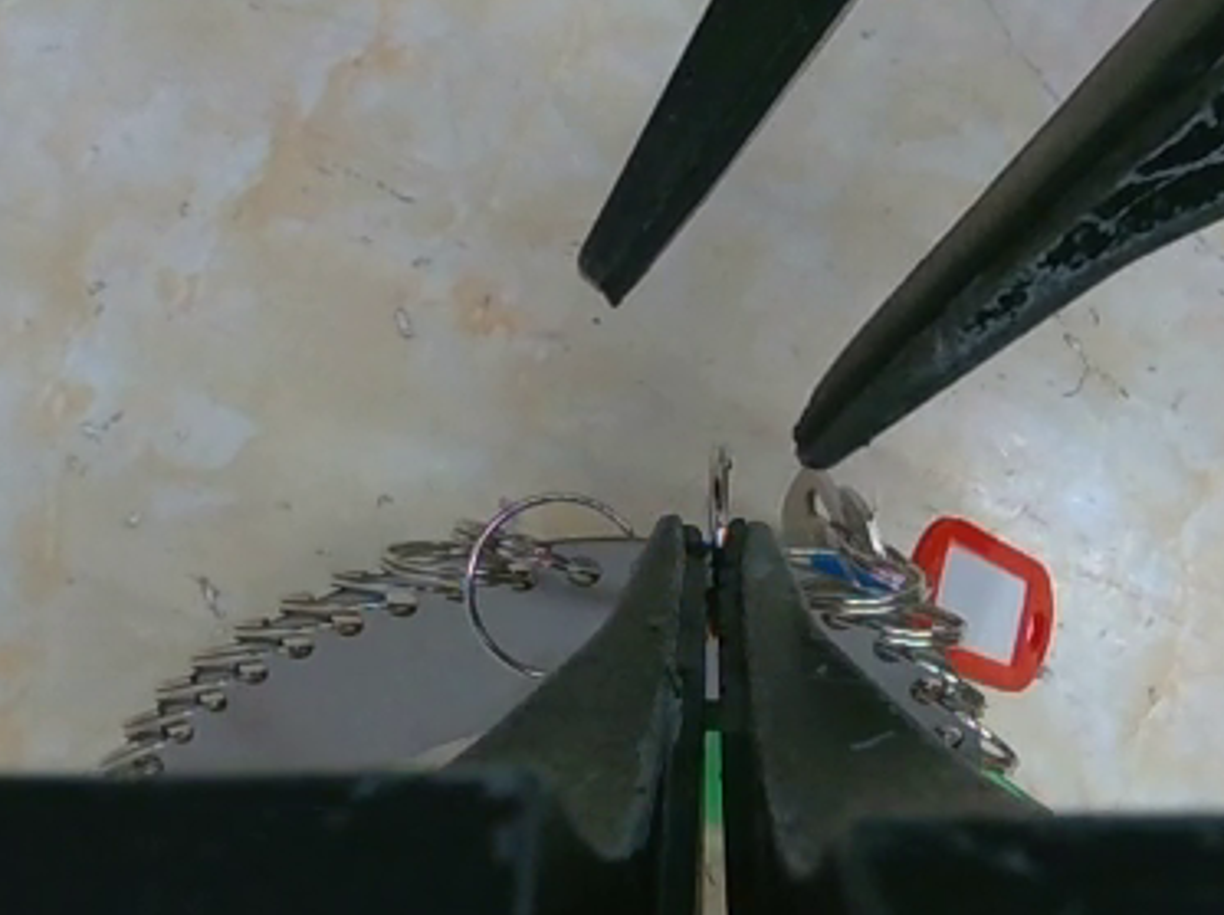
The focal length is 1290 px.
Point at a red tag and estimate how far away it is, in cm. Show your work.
Pixel: (982, 578)
Endpoints: (964, 520), (1023, 687)
Size in the image = √((1023 − 964)² + (687 − 520)²) = 177 px
Physical size ≈ 3.2 cm
Distance from the camera = focal length × physical size ÷ size in the image = 1290 × 3.2 ÷ 177 = 23.3 cm
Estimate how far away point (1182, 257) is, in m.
0.268
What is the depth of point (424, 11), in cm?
26.9
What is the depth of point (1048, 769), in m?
0.230
